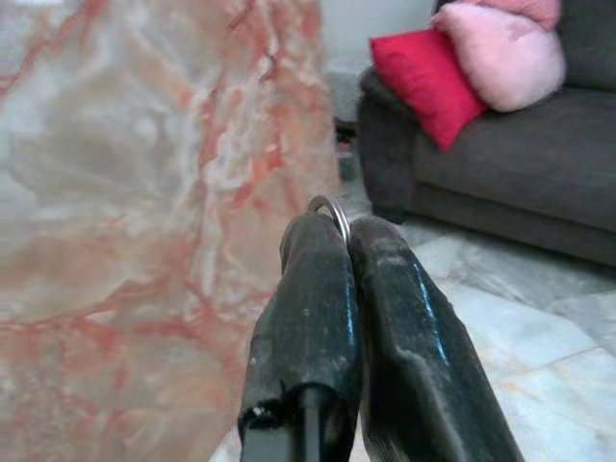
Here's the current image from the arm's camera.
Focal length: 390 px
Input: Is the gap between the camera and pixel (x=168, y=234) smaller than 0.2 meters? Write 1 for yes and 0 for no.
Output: 0
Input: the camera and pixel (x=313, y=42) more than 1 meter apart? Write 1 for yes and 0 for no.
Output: 0
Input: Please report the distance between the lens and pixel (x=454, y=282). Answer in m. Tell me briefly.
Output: Measured from the camera, pixel (x=454, y=282) is 1.193 meters away.
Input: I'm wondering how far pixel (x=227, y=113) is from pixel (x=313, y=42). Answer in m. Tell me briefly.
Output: Pixel (x=313, y=42) and pixel (x=227, y=113) are 0.217 meters apart.
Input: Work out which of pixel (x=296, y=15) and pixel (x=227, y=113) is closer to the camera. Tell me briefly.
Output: Depth-wise, of pixel (x=296, y=15) and pixel (x=227, y=113), the nearer is pixel (x=227, y=113).
